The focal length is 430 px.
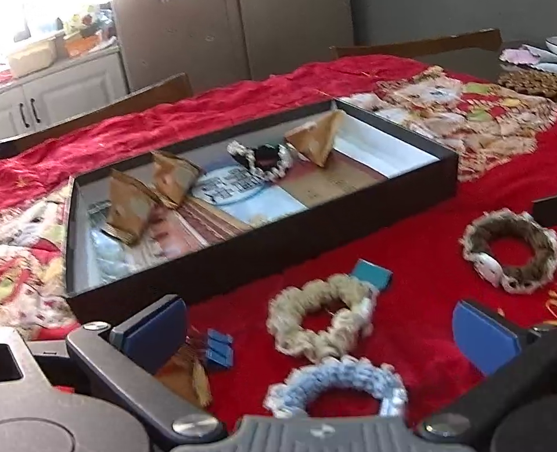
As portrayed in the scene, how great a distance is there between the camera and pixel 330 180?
0.40 metres

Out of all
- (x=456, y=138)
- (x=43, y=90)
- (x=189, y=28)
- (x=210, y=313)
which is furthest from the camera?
(x=43, y=90)

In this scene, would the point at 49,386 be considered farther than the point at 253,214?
No

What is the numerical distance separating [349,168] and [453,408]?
36.4cm

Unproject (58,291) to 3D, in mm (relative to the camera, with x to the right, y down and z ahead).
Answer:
(-185, 57, 328)

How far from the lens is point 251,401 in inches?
8.74

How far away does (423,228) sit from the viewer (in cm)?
32.4

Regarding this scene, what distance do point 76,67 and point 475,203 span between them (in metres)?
1.77

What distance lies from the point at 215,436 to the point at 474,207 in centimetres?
32.4

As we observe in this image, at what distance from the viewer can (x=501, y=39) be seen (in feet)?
3.42

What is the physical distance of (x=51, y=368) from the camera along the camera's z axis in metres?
0.09

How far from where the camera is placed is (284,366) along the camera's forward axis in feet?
0.78

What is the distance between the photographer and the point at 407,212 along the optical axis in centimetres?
33.5

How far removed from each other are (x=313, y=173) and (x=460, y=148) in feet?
0.53

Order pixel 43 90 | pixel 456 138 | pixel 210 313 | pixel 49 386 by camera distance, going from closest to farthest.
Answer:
1. pixel 49 386
2. pixel 210 313
3. pixel 456 138
4. pixel 43 90

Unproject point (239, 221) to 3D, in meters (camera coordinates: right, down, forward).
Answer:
(-0.034, -0.003, 0.367)

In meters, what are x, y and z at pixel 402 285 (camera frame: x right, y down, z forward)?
(0.081, 0.040, 0.276)

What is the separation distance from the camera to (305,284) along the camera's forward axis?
0.965 feet

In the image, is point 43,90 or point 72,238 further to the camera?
point 43,90

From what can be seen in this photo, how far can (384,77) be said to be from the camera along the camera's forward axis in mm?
672

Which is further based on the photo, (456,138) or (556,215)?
(456,138)

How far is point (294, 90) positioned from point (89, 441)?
2.205 feet

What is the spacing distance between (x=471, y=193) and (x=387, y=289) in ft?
0.46
